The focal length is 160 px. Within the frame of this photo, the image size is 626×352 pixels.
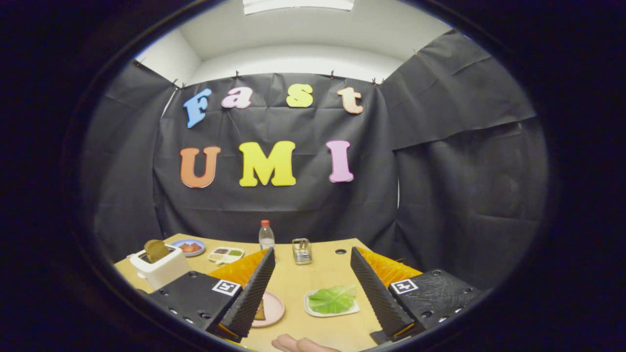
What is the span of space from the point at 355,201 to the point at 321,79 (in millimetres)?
1121

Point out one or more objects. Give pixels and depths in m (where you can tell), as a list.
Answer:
- pink plate [275, 308]
- bottle [266, 235]: 0.548 m
- pale wooden table [318, 274]: 0.503 m
- leafy greens [332, 299]
- toaster [159, 269]

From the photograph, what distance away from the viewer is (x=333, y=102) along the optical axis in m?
1.039

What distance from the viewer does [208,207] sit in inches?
32.35

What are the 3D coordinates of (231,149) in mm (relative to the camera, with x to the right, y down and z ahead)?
(-556, -217, 898)

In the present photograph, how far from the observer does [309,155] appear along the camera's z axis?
996 mm

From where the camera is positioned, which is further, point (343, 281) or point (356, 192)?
point (356, 192)

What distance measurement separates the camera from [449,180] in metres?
0.603

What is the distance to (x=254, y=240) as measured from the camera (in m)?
0.878

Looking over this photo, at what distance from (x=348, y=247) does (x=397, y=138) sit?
884mm

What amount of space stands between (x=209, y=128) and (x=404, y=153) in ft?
4.459

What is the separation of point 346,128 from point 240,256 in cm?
107.8

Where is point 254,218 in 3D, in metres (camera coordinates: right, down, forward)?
(-0.390, 0.280, 0.897)

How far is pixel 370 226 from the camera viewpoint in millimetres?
1008

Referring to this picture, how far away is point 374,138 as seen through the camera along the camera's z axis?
40.84 inches

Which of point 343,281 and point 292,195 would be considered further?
point 292,195

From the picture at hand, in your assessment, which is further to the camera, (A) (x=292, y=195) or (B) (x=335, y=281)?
(A) (x=292, y=195)

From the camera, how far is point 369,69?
3.557ft
